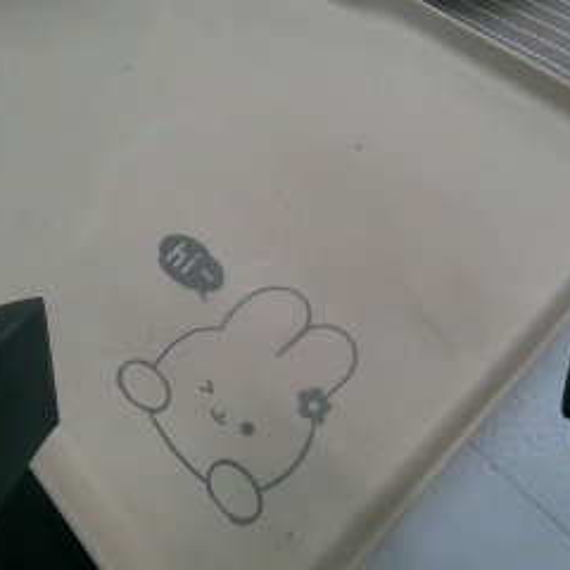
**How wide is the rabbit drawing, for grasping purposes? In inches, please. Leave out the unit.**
2.8

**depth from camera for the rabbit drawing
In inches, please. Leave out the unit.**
6.9

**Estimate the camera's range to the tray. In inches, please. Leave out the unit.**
9.1

